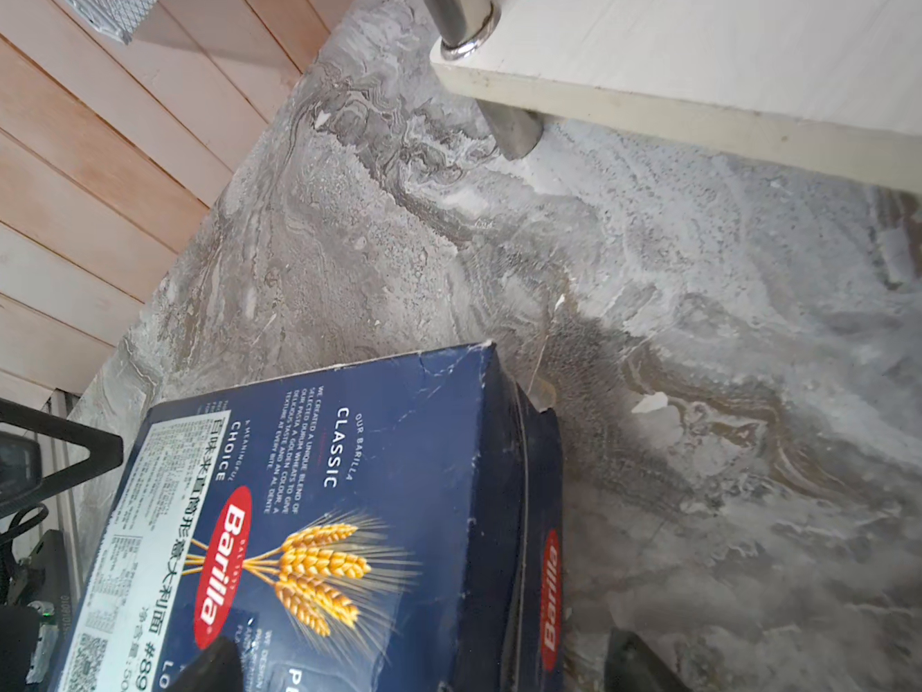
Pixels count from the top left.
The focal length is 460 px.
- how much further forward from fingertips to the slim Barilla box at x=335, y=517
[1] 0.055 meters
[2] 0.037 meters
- 1
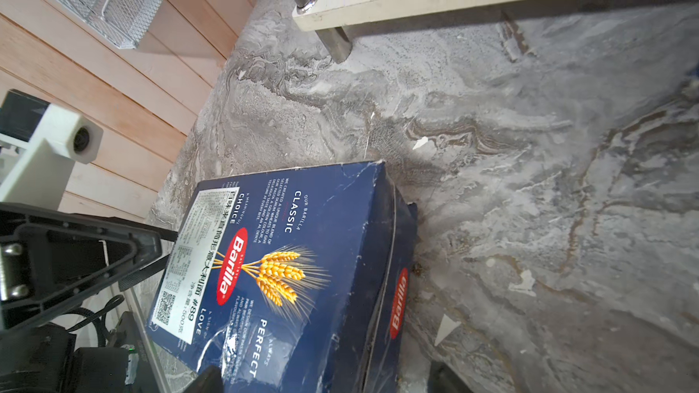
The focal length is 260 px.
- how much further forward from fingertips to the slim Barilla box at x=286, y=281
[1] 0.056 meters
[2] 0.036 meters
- 1
